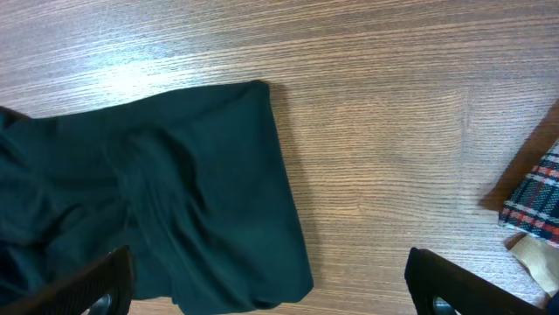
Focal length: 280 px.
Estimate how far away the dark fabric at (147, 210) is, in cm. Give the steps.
Physical size ≈ 19.5 cm
Edges: (136, 102), (156, 296)
Size in the image = sqrt((156 - 136)^2 + (296 - 102)^2) = 195 px
Depth = focal length * physical size / size in the image = 280 * 19.5 / 195 = 28.0 cm
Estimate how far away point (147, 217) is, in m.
0.268
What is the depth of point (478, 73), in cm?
20.0
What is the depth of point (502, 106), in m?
0.201
